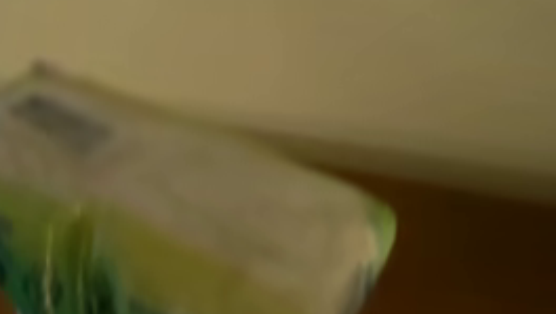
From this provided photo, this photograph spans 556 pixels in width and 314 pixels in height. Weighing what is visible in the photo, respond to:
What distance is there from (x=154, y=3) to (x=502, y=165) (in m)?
0.24

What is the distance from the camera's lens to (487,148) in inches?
15.55

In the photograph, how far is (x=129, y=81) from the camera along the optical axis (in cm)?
30.5

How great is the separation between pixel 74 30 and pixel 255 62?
0.08 meters

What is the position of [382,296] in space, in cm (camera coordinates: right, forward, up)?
(5.1, 35.7, -7.0)

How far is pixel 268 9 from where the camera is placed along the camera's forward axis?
0.867ft

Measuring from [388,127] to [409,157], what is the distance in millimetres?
39

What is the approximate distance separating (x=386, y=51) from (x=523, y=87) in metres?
0.08

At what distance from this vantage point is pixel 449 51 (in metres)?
0.30

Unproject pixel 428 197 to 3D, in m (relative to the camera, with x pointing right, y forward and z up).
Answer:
(0.081, 0.396, -0.022)

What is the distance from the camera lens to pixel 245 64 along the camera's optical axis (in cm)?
30.0

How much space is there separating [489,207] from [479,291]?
5.3 centimetres

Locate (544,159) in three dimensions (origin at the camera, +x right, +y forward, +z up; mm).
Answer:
(147, 410, -1)

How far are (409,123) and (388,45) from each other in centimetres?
7.7

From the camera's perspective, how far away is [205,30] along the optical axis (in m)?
0.28

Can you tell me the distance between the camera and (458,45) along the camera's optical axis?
299mm

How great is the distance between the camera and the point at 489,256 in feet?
1.32

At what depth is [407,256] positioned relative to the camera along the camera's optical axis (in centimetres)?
37.4
